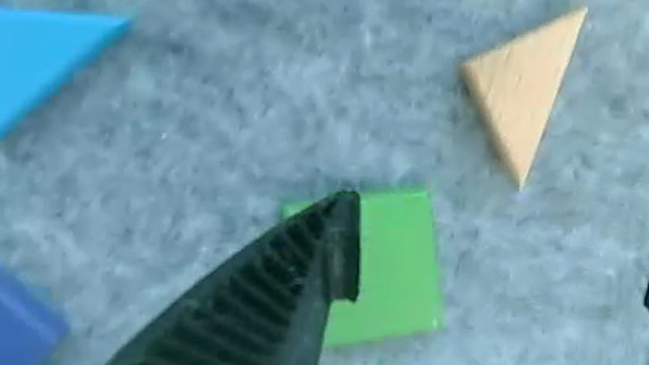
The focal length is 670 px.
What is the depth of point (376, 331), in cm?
16.4
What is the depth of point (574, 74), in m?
0.176
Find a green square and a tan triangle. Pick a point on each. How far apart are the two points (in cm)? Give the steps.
Green square: at (388, 287), depth ≈ 16.4 cm
Tan triangle: at (527, 86), depth ≈ 16.5 cm
Difference across the image ≈ 6.0 cm
Depth difference = 16.5 - 16.4 = 0.1 cm
Distance = √(difference across the image² + depth difference²) = √(6.0² + 0.1²) = 6.0 cm
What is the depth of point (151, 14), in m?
0.163
